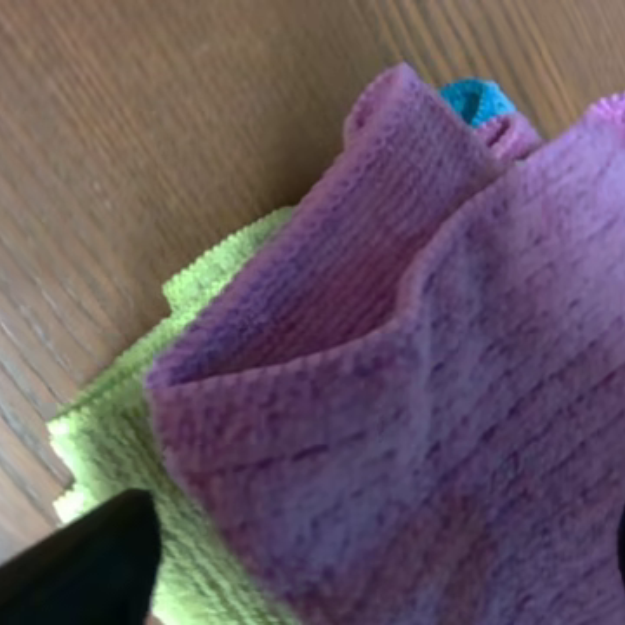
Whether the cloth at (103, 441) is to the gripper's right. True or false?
False.
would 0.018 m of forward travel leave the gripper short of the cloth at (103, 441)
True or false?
True.
